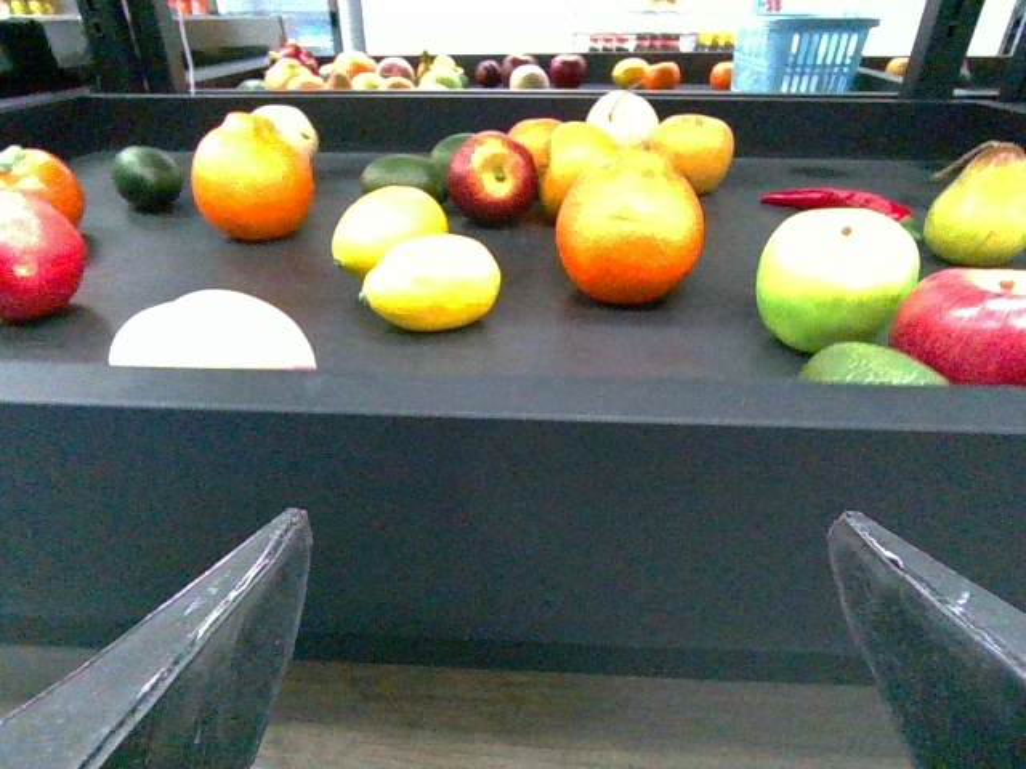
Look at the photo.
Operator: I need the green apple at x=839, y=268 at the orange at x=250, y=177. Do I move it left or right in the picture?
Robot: Left.
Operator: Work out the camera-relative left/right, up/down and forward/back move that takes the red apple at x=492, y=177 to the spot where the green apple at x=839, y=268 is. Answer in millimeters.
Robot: 179 mm right, 119 mm down, 220 mm back.
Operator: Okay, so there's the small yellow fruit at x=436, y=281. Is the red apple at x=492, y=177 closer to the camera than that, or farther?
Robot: Farther.
